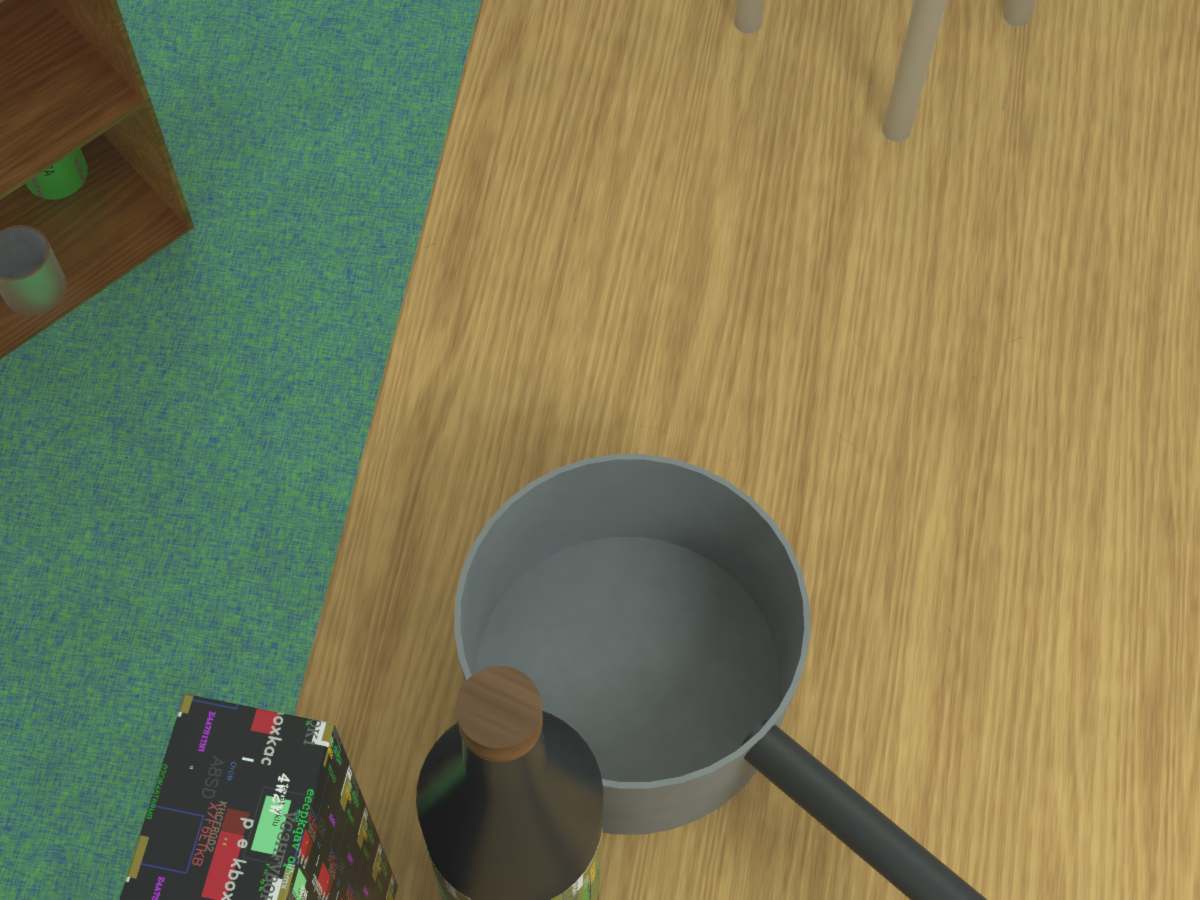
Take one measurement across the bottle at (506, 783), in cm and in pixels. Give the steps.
Actual size ~ 7.3 cm
Edge pixels: (418, 783), (601, 783)
Size in pixels = 601 - 418 = 183 px
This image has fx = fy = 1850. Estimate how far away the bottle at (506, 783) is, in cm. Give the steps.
Distance from the camera = focal length * actual size / size in pixels = 1850 * 7.3 / 183 = 73.8 cm
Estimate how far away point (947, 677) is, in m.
0.967
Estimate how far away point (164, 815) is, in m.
0.661
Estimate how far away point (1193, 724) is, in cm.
95.7
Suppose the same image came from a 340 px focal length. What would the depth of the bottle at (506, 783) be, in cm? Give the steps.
Distance from the camera = focal length * actual size / size in pixels = 340 * 7.3 / 183 = 13.6 cm
